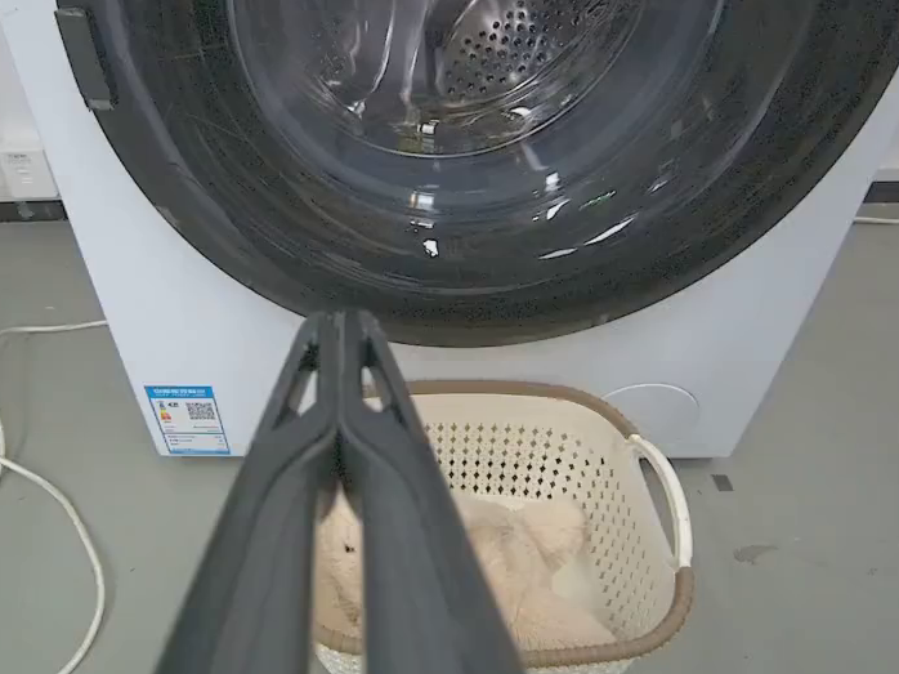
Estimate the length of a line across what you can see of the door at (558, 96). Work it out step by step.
Real size ≈ 46.6 cm
Edges: (110, 96), (880, 96)
Size in pixels = 880 − 110 = 770 px
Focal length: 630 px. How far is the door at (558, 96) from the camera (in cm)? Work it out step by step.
Depth = focal length × real size ÷ size in pixels = 630 × 46.6 ÷ 770 = 38.1 cm
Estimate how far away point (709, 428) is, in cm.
61.6
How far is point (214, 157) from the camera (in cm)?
42.7
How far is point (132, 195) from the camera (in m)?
0.478
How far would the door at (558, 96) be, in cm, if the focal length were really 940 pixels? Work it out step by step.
Depth = focal length × real size ÷ size in pixels = 940 × 46.6 ÷ 770 = 56.9 cm
